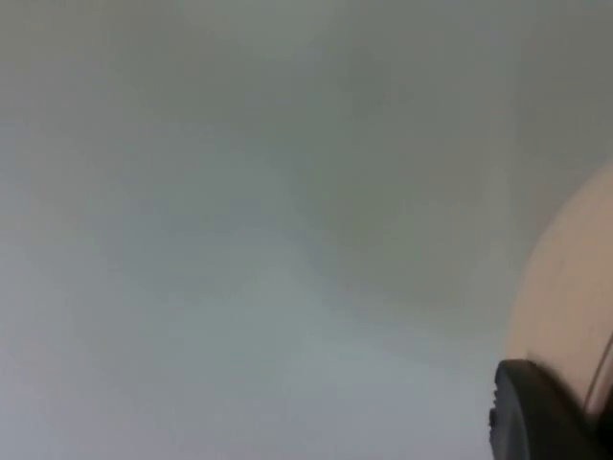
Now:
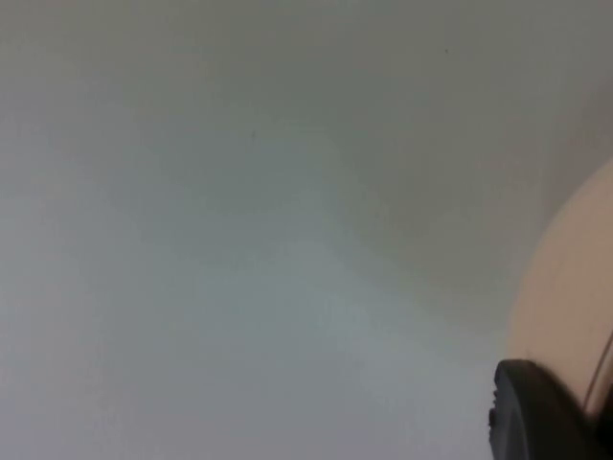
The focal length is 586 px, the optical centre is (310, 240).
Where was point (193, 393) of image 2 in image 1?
out of view
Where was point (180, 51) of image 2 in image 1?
[113, 149]
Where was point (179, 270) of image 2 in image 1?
[152, 361]
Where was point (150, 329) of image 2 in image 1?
[133, 424]
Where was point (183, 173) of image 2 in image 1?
[138, 266]
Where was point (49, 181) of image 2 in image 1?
[4, 300]
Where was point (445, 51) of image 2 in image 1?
[373, 103]
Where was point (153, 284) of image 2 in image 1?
[128, 379]
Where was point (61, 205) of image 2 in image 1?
[21, 321]
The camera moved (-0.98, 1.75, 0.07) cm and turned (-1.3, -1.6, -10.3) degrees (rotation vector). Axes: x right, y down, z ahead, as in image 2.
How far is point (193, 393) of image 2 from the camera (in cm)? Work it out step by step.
Same point in image 1: out of view, so can't triangulate
Depth by eye ≈ 22.6 cm
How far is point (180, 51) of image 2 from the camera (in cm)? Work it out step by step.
Same point in image 1: (113, 149)
Lens distortion: small
With the camera's turn undone = (113, 149) rotated by (1.3, 1.6, 10.3) degrees = (151, 104)
Parallax in y = 104 - 51 = 53 px
Pixels from centre = 104 - 240 = -136 px
Depth = (focal length × move down - pixels from centre × move ahead) / parallax = (586 × 1.75 - (-136) × 0.07) / 53 = (1025.5 - (-9.52)) / 53 = 1035.02 / 53 = 19.5 cm
